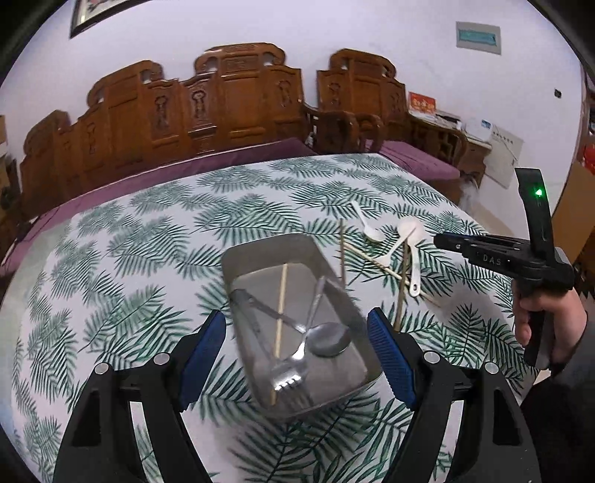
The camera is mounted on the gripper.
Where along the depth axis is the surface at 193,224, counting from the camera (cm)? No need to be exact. 42
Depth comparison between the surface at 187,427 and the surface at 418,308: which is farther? surface at 418,308
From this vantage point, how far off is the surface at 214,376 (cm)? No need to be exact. 21
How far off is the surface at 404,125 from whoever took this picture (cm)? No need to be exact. 136
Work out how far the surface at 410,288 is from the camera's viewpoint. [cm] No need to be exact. 29
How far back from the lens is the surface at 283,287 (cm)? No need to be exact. 30
